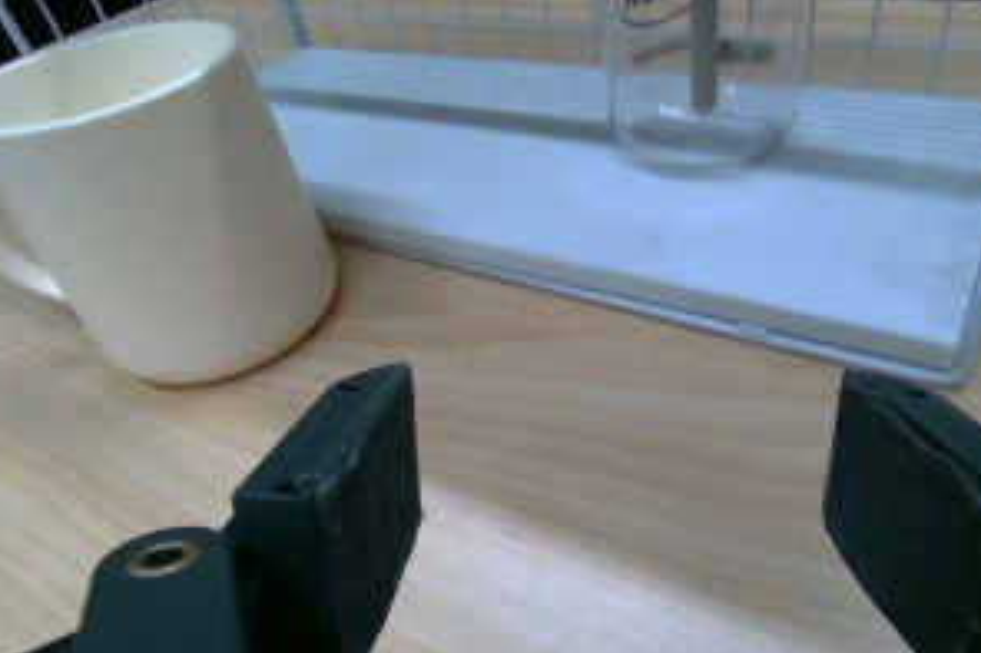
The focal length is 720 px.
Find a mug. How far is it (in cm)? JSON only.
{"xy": [144, 197], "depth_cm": 19.4}
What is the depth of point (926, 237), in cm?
22.3
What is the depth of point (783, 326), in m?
0.212
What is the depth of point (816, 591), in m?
0.162
